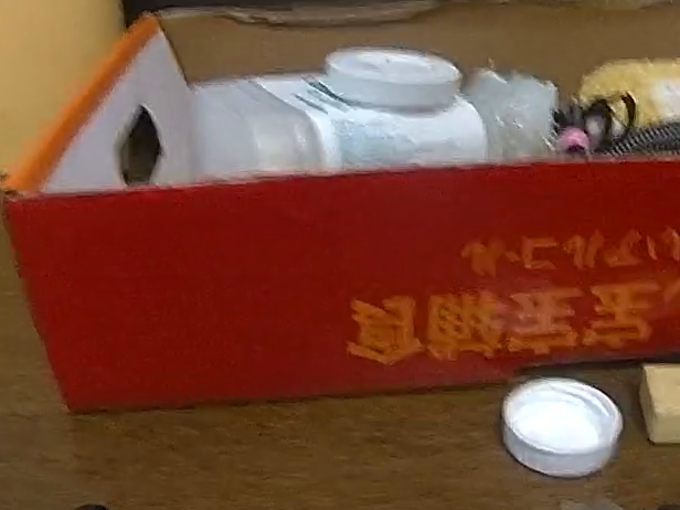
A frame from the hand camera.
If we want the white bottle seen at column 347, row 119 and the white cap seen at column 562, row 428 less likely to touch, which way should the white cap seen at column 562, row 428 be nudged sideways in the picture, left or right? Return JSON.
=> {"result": "right"}
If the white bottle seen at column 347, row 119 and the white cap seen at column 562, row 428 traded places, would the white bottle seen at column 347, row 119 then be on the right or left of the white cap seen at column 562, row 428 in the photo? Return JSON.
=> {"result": "right"}
